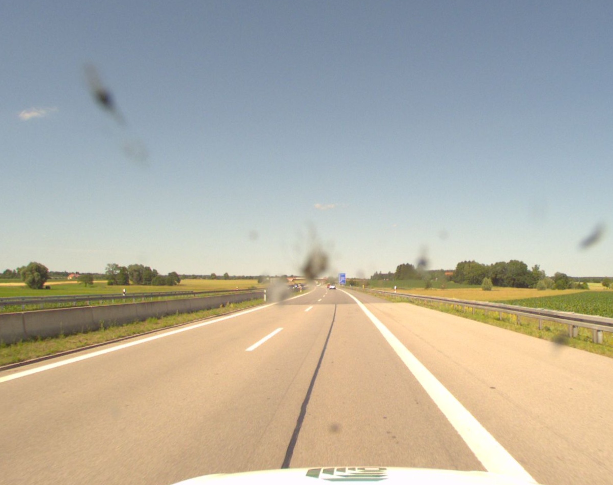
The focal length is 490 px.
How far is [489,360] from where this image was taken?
30.8ft

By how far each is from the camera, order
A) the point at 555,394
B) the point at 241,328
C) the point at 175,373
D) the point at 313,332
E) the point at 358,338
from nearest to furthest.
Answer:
the point at 555,394, the point at 175,373, the point at 358,338, the point at 313,332, the point at 241,328

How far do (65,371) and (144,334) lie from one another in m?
7.35

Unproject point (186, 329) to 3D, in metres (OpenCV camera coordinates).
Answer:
(-4.44, 3.28, 18.68)

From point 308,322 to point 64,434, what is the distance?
1564 centimetres

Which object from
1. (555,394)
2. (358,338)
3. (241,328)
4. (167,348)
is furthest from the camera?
(241,328)

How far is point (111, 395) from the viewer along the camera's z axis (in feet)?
23.7

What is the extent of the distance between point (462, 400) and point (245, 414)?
2.75 metres

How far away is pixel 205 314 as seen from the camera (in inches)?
1032

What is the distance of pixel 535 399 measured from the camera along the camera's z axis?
20.1 feet

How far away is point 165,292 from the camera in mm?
57570

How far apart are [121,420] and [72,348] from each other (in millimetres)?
8118

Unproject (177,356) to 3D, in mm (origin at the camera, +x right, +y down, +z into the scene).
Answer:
(-2884, 2585, 11280)

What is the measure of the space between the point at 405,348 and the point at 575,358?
12.7 ft

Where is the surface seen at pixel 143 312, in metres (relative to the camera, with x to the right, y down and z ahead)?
(-6.68, 2.95, 20.83)

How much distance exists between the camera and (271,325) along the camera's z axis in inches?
778

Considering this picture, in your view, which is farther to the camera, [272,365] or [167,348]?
[167,348]

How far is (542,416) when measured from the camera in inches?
207

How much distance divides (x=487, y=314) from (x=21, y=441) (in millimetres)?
20650

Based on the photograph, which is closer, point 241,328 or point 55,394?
point 55,394

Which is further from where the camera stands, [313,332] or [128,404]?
[313,332]

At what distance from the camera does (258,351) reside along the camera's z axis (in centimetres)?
1170

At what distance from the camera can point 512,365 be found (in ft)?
28.7
